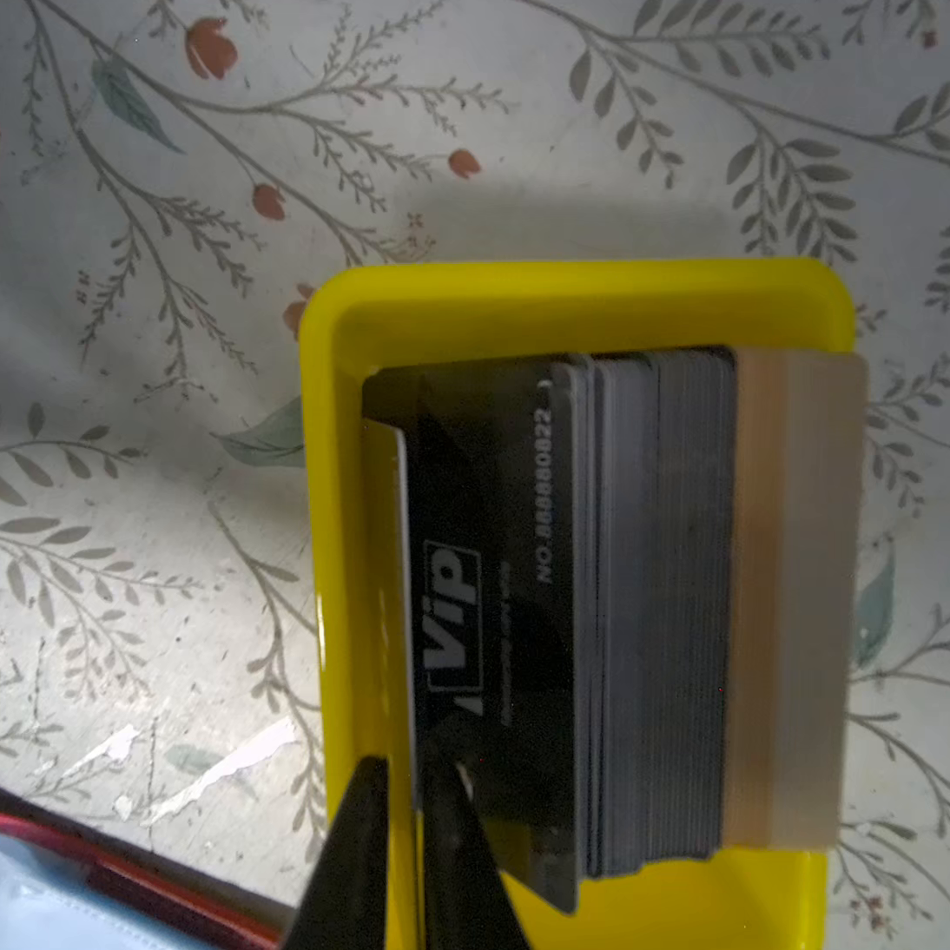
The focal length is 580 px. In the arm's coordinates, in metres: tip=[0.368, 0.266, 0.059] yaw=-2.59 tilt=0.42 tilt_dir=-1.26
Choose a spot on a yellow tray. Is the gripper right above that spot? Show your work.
Yellow tray: pixel (719, 922)
Spot straight below the gripper: (397, 670)
Gap right in the image: about 0.067 m
Gap up in the image: about -0.041 m
Image right, in the arm's axes = (cos(yaw), sin(yaw)) = (cos(-2.59), sin(-2.59)) = (-0.852, -0.524)
Image up, in the arm's axes = (-sin(yaw), cos(yaw)) = (0.524, -0.852)
Move = gap right * image right + gap up * image up = 0.067 * (-0.852, -0.524) + (-0.041) * (0.524, -0.852) = (-0.079, 0.000) m
New position = tip + move = (0.368, 0.266) + (-0.079, 0.000) = (0.289, 0.266) m
Length of the move = sqrt((-0.079)^2 + 0.000^2) = 0.079 m
Lined up (within 0.02 m)? 0.079 >= 0.02, so no
